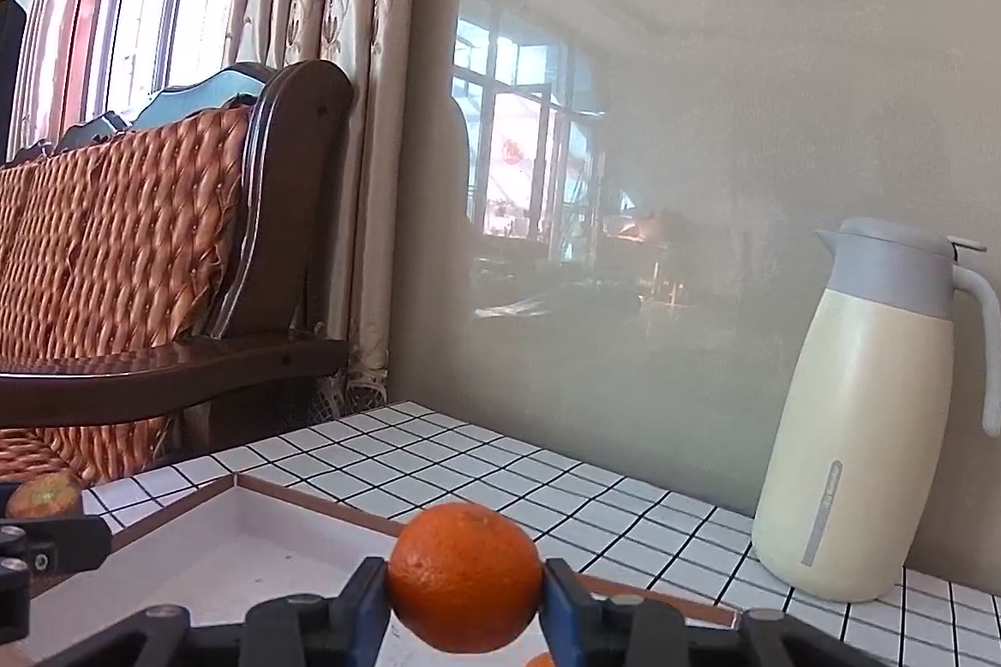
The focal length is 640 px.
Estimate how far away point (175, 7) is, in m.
1.244
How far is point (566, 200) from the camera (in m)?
0.644
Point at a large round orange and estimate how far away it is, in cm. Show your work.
Location: (464, 575)
Edges: (431, 644), (496, 513)
Apparent size = sqrt((496 - 431)**2 + (644 - 513)**2) = 146 px
Real size ~ 3.2 cm
Depth = focal length * real size / apparent size = 640 * 3.2 / 146 = 14.0 cm
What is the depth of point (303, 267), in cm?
74.6
